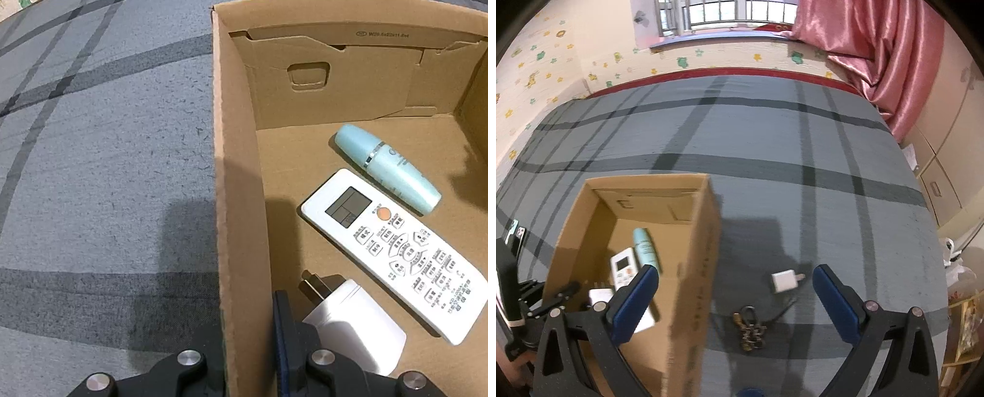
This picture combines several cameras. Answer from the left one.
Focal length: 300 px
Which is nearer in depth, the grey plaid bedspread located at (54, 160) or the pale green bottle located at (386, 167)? the pale green bottle
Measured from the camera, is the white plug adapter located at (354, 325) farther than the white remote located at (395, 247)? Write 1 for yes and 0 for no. 0
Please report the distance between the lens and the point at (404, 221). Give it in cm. 16.7 cm
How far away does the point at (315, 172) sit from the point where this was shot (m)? 0.214 m
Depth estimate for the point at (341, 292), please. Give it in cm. 13.7 cm
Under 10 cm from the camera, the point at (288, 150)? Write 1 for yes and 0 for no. 0
